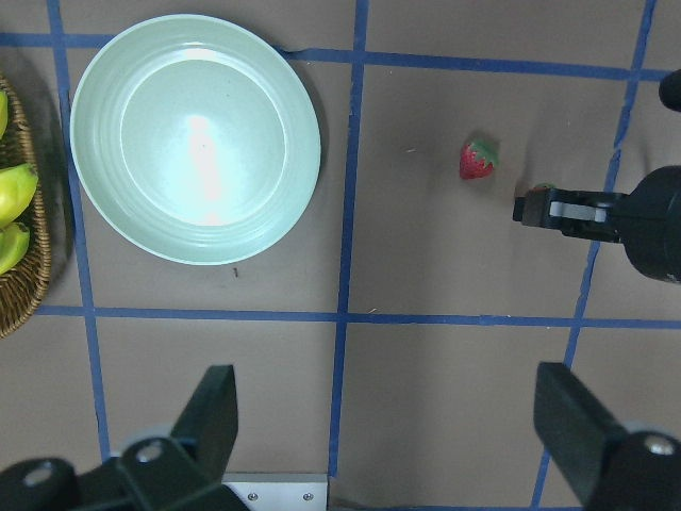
1. What planar move lines the claw up with the plate at pixel (195, 128), no forward motion? Roughly is fine.
144 millimeters left / 88 millimeters up
2. How much farther forward along the gripper's axis is the plate at pixel (195, 128) than the fingertips? Roughly is fine.
272 millimeters
